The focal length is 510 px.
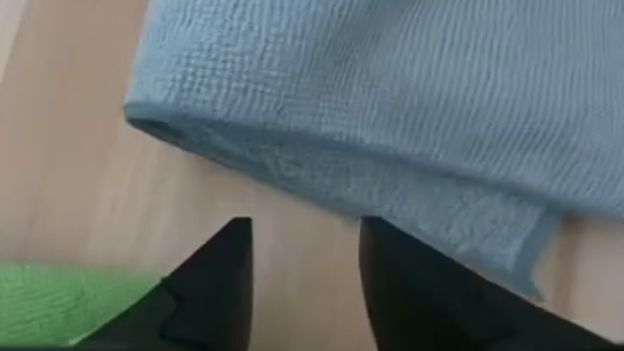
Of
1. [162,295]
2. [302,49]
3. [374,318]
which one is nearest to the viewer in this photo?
[162,295]

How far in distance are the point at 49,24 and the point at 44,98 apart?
0.091 ft

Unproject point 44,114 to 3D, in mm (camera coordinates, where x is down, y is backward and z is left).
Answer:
(-21, -166, 92)

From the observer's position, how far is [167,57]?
0.403ft

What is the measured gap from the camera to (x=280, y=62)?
125mm

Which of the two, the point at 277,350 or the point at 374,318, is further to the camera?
the point at 277,350

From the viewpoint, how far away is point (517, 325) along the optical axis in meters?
0.065

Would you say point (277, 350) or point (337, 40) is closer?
point (337, 40)

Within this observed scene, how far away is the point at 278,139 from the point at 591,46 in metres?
0.091

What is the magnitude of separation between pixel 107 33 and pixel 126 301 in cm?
9.2

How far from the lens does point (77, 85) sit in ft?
0.548

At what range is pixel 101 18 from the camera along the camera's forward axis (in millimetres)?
171

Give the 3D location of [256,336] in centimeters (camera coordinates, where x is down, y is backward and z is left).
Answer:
(4.7, -15.2, 1.7)

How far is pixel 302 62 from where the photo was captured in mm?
127

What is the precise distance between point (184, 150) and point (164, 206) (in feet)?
0.063

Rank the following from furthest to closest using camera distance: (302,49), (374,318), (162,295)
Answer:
(302,49) → (374,318) → (162,295)

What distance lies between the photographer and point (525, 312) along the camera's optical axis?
0.227ft

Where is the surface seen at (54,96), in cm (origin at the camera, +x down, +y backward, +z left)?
(-2.7, -16.7, 8.9)

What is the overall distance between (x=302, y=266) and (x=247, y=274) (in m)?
0.066

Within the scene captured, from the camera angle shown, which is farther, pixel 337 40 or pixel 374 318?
pixel 337 40

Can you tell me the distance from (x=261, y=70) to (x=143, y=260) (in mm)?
74

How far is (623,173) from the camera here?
0.145 meters

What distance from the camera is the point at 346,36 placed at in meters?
0.131
